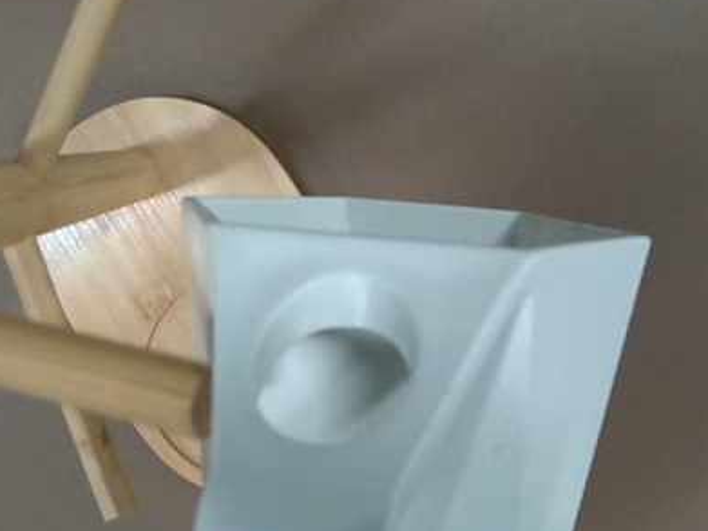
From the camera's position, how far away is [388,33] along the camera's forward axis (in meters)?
0.351

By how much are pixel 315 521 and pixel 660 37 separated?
0.338 m

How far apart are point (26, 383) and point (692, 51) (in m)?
0.360

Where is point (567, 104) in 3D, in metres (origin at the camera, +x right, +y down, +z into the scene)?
(0.109, -0.082, 0.358)

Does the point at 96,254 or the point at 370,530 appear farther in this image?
the point at 96,254

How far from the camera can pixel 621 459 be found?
394 millimetres

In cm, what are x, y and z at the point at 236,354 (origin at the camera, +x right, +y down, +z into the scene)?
(-1.6, 1.2, 9.9)

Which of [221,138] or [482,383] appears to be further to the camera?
[221,138]

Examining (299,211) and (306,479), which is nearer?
(306,479)

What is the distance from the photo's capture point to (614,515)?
0.401 meters

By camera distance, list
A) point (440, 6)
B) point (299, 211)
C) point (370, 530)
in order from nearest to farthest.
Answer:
point (370, 530), point (299, 211), point (440, 6)

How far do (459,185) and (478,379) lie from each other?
27.4 cm

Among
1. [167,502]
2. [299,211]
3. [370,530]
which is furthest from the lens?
[167,502]

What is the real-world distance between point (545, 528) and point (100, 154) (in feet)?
0.782

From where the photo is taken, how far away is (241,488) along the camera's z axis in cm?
9.7

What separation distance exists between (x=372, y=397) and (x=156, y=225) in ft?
0.911

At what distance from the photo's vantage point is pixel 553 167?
1.190ft

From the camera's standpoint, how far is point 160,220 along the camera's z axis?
35.5cm

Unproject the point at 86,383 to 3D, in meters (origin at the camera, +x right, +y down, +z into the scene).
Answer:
(-0.033, 0.015, 0.091)

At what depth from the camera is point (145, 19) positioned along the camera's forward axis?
349 mm

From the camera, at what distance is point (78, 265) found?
358 mm

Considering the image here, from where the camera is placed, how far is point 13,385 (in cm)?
9.6

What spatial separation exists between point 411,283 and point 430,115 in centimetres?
27.3
